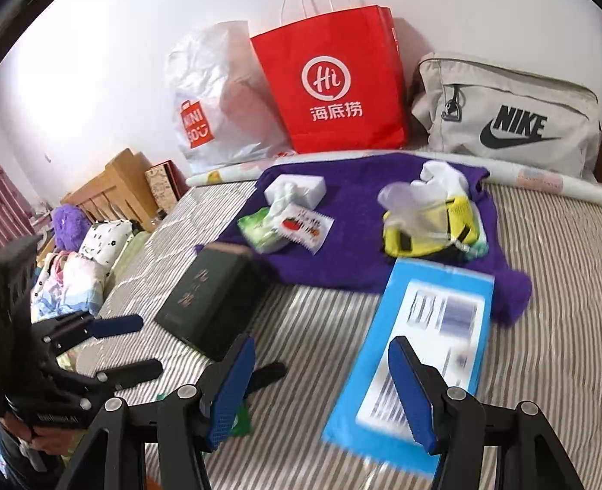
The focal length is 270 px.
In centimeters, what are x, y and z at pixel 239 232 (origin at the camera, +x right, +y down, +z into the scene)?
(-8.8, -1.8, 37.2)

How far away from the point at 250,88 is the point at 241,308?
16.78 inches

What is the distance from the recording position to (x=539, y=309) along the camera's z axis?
7.31 inches

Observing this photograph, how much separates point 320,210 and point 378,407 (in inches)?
11.33

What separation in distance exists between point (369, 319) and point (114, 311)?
45.3cm

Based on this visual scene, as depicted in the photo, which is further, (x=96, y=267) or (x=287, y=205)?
(x=96, y=267)

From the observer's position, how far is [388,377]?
152 millimetres

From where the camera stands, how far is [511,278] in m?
0.183

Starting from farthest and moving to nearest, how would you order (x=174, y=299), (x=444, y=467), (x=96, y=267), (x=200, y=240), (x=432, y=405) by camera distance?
(x=96, y=267)
(x=200, y=240)
(x=174, y=299)
(x=432, y=405)
(x=444, y=467)

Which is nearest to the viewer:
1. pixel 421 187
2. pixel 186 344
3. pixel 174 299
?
pixel 186 344

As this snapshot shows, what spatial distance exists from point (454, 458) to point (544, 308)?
0.257m

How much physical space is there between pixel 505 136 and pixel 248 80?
0.466 m

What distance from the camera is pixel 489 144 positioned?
31.1cm

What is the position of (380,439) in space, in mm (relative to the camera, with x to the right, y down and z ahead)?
(47, 118, 125)

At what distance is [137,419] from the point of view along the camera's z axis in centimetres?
6.0

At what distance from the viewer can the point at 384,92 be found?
0.373m

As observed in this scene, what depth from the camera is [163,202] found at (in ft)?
3.090

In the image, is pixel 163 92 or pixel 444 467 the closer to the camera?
pixel 444 467

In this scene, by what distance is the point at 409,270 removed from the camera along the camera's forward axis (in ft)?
0.673

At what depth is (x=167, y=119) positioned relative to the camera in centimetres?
71.3

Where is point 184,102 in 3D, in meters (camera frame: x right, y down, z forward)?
(-0.245, -0.300, 0.461)

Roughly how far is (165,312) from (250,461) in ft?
0.579

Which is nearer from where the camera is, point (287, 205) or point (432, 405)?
point (432, 405)
